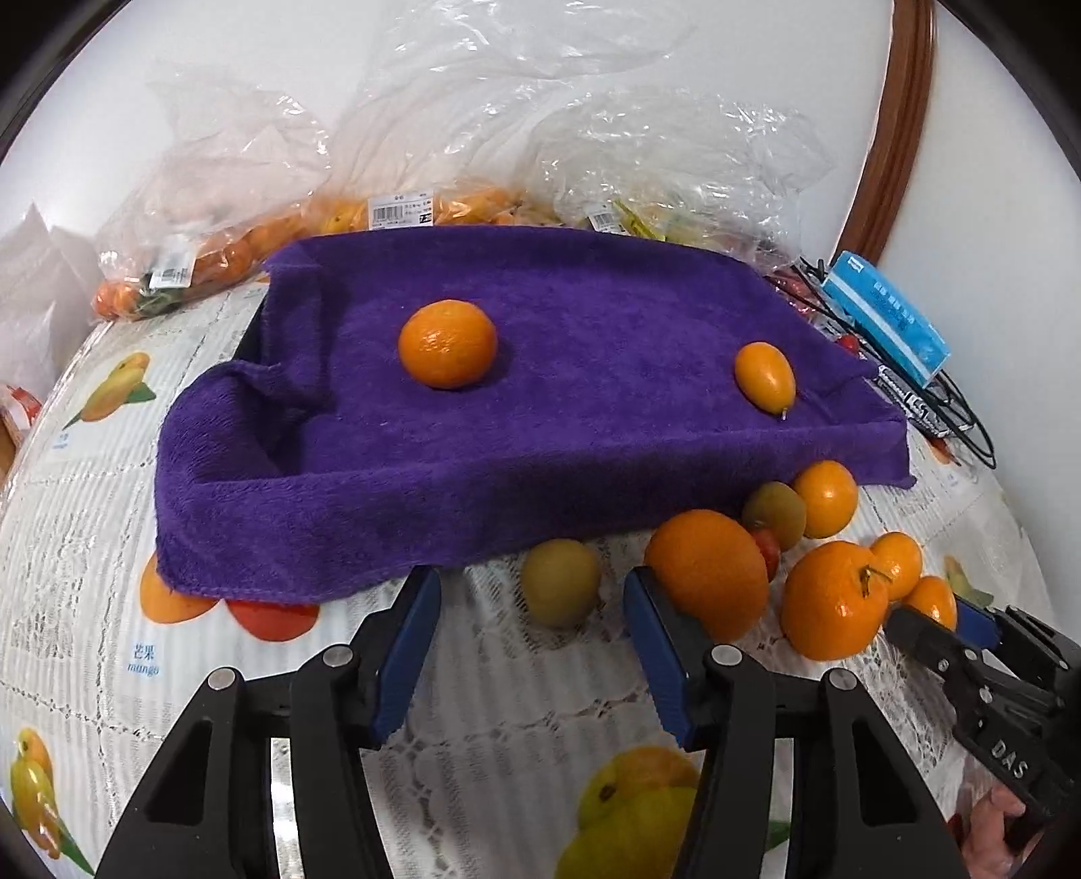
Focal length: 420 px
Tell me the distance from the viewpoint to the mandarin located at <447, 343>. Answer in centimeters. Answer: 15.8 cm
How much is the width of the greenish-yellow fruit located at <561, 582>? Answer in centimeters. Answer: 2.3 cm
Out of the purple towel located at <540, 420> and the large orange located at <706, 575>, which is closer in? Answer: the large orange
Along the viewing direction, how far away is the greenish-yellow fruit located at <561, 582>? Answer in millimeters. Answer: 111 mm
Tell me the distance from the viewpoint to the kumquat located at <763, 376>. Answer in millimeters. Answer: 187 mm
